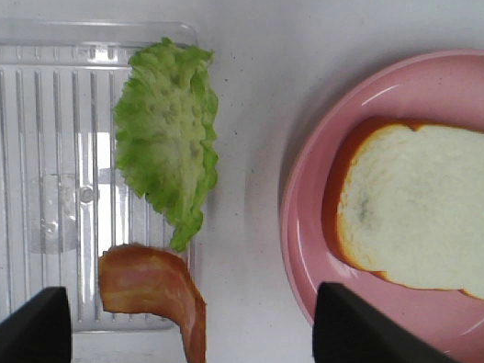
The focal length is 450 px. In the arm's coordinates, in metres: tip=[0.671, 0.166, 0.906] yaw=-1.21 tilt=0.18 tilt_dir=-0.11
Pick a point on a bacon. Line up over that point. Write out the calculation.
Bacon: at (142, 279)
Where the gripper would land: (164, 196)
Error right in the image ≈ -0.014 m
Error up in the image ≈ -0.057 m
Image right, in the arm's axes = (cos(yaw), sin(yaw)) = (cos(-1.21), sin(-1.21)) = (0.353, -0.936)
Image up, in the arm's axes = (-sin(yaw), cos(yaw)) = (0.936, 0.353)
Move = error right × image right + error up × image up = -0.014 × (0.353, -0.936) + (-0.057) × (0.936, 0.353) = (-0.058, -0.007) m
New position = tip + move = (0.671, 0.166) + (-0.058, -0.007) = (0.613, 0.159) m
Distance to move = √((-0.058)² + (-0.007)²) = 0.058 m
Lined up already (within 0.02 m)? 0.058 ≥ 0.02, so no
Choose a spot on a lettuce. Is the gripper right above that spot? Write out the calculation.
Lettuce: at (165, 111)
Where the gripper would land: (164, 196)
Error right in the image ≈ -0.001 m
Error up in the image ≈ 0.052 m
Image right, in the arm's axes = (cos(yaw), sin(yaw)) = (cos(-1.21), sin(-1.21)) = (0.353, -0.936)
Image up, in the arm's axes = (-sin(yaw), cos(yaw)) = (0.936, 0.353)
Move = error right × image right + error up × image up = -0.001 × (0.353, -0.936) + 0.052 × (0.936, 0.353) = (0.048, 0.019) m
New position = tip + move = (0.671, 0.166) + (0.048, 0.019) = (0.719, 0.185) m
Distance to move = √(0.048² + 0.019²) = 0.052 m
Lined up (within 0.02 m)? 0.052 ≥ 0.02, so no
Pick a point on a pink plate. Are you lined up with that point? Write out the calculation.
Pink plate: at (438, 86)
Where the gripper would land: (164, 196)
Error right in the image ≈ 0.168 m
Error up in the image ≈ 0.068 m
Image right, in the arm's axes = (cos(yaw), sin(yaw)) = (cos(-1.21), sin(-1.21)) = (0.353, -0.936)
Image up, in the arm's axes = (-sin(yaw), cos(yaw)) = (0.936, 0.353)
Move = error right × image right + error up × image up = 0.168 × (0.353, -0.936) + 0.068 × (0.936, 0.353) = (0.123, -0.133) m
New position = tip + move = (0.671, 0.166) + (0.123, -0.133) = (0.794, 0.033) m
Distance to move = √(0.123² + (-0.133)²) = 0.181 m
Lined up (within 0.02 m)? 0.181 ≥ 0.02, so no
